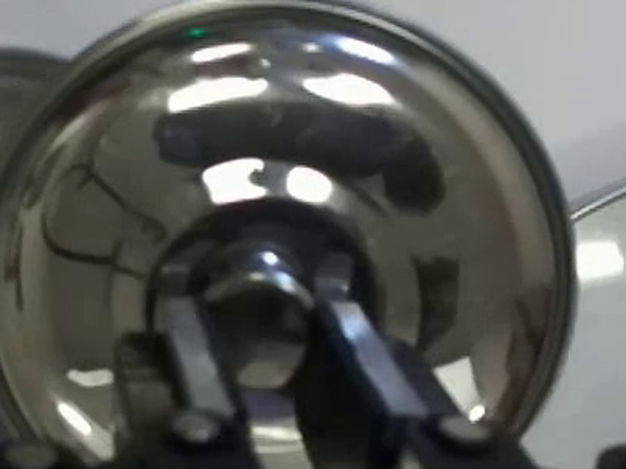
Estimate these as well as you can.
distance between the spot at pixel (432, 114) and the lid at (266, 196): 2.8 centimetres
the spot at pixel (580, 95) or the lid at (266, 196) nearer camera: the lid at (266, 196)
measured distance the spot at pixel (549, 284) to the spot at pixel (219, 210): 5.4 centimetres
